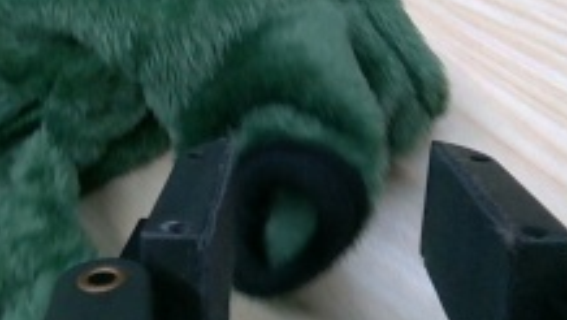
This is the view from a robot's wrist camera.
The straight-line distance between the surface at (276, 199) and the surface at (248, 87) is 25 mm.
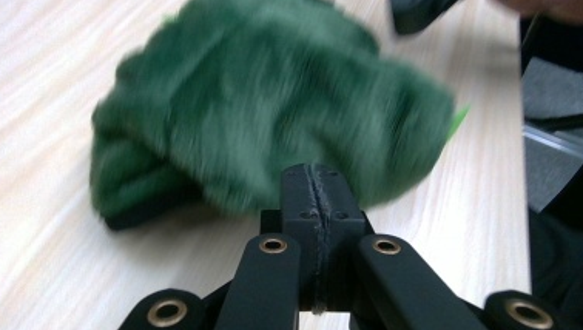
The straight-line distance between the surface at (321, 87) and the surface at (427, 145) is 46 mm.
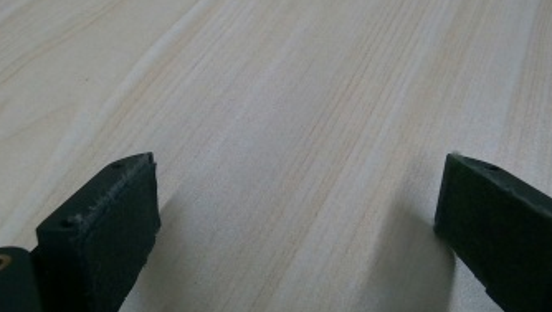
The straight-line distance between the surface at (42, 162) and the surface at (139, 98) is 37 mm.
